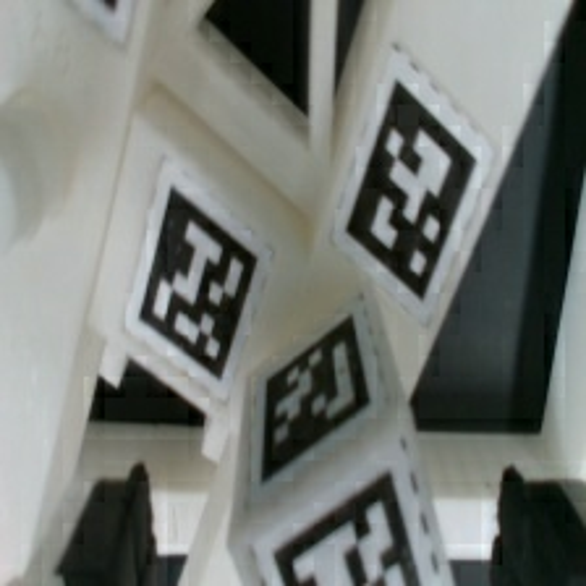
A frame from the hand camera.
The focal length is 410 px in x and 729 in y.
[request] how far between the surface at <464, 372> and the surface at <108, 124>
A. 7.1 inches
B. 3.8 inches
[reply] A.
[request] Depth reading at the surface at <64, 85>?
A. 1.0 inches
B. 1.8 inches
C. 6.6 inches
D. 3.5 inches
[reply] D.
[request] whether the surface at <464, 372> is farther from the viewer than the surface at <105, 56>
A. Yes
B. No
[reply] A.
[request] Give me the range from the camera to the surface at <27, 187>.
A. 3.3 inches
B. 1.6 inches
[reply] A.
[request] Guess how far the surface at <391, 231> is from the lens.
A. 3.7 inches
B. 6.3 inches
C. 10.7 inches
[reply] A.
